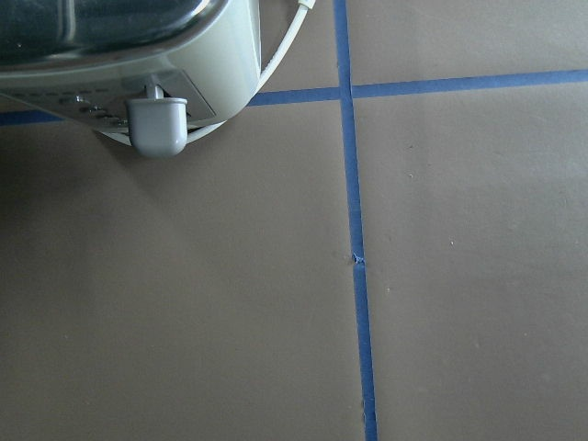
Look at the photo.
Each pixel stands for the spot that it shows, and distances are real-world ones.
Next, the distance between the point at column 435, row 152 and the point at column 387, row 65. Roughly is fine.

79 millimetres

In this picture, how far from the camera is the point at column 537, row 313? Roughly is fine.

354 millimetres

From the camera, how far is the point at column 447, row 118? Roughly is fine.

344 millimetres

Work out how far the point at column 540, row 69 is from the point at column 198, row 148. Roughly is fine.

283 millimetres

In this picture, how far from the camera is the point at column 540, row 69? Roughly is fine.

344 millimetres

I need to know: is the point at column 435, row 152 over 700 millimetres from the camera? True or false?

false

